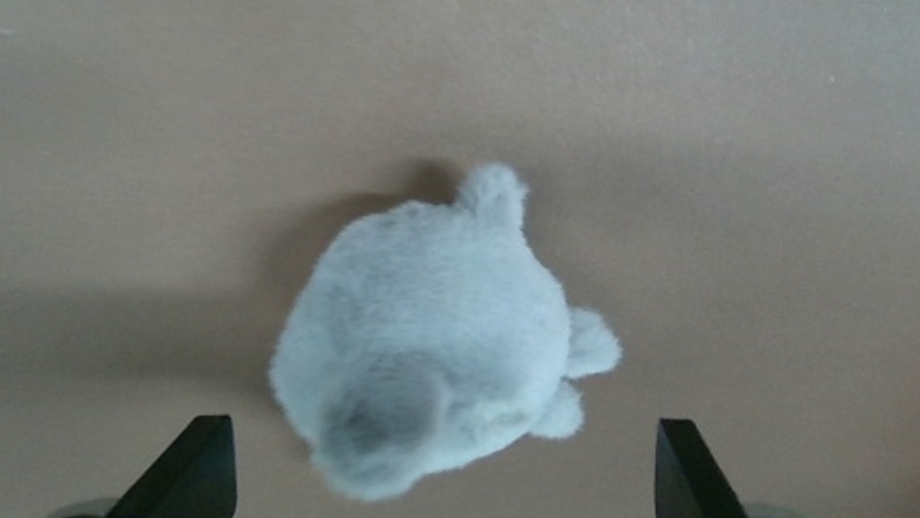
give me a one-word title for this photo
plushie
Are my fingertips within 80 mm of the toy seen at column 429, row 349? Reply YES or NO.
YES.
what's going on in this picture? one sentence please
a fuzzy pale grey plush toy is lying on a plain brownish surface, with two dark gripper fingers at the bottom edge of the view.
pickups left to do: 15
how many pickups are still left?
there are 15 pickups left.
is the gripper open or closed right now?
it's open.
